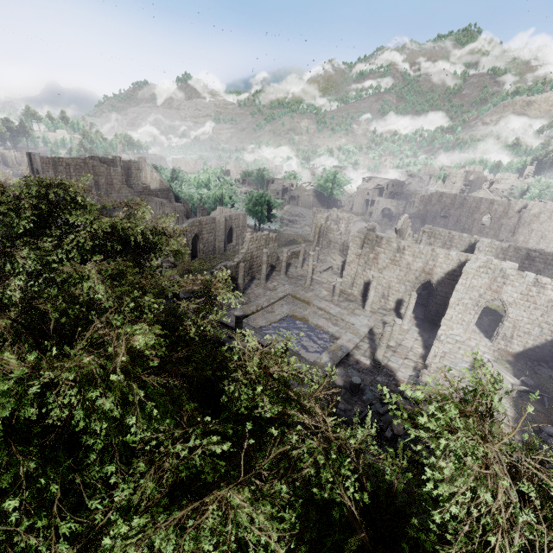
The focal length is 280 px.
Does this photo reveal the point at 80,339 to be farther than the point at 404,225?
No

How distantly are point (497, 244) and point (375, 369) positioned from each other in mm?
21316

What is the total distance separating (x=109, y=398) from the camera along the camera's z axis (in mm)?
3035

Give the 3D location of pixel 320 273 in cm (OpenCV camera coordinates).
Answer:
(548, -38, 3472)

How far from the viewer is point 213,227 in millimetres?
40781

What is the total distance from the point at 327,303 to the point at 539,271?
70.0ft

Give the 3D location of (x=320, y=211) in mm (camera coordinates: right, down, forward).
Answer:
(8303, -12173, 51594)

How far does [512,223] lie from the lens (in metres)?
57.1

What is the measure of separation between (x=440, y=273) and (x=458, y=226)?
49.2 metres

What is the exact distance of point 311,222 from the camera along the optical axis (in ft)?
176

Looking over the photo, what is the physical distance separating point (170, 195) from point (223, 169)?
49.6ft

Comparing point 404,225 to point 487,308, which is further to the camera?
point 404,225

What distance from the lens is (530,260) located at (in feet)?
90.6

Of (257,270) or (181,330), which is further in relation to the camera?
(257,270)

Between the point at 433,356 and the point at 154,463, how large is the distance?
2111 cm

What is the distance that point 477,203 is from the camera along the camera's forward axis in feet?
199

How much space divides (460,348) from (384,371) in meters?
8.19

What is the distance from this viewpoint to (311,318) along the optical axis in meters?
25.2

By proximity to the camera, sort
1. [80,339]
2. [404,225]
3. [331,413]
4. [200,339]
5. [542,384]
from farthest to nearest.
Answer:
[404,225] → [542,384] → [331,413] → [200,339] → [80,339]

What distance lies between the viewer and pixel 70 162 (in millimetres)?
41031

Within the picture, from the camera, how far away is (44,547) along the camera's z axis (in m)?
3.15

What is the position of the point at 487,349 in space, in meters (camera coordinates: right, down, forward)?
(17.38, 6.01, 22.75)

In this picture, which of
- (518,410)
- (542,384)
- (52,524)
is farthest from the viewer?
(542,384)
